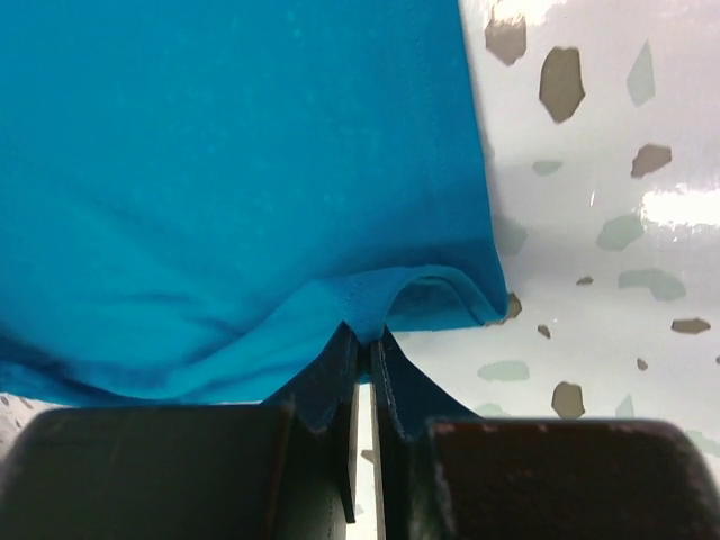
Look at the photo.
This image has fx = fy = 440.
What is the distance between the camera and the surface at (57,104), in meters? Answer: 0.214 meters
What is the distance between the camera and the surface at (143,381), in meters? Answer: 0.295 meters
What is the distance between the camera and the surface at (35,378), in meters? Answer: 0.351 meters
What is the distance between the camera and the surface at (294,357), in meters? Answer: 0.214 meters
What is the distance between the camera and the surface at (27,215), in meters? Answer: 0.268 meters
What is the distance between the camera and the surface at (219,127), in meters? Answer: 0.182 meters
